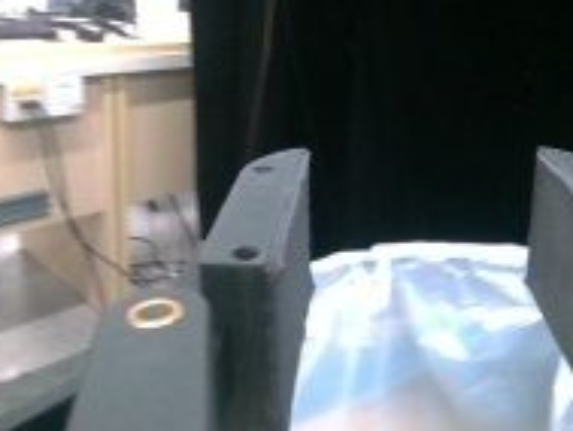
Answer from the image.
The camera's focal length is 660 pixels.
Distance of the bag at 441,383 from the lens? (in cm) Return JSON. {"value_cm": 32.4}
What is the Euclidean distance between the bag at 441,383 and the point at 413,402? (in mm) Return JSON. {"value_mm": 16}
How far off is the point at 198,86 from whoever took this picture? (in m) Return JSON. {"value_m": 1.401}
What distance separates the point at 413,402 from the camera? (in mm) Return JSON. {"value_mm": 325}
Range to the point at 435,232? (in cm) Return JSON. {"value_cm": 139.0}
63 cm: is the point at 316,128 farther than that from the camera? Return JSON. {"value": true}
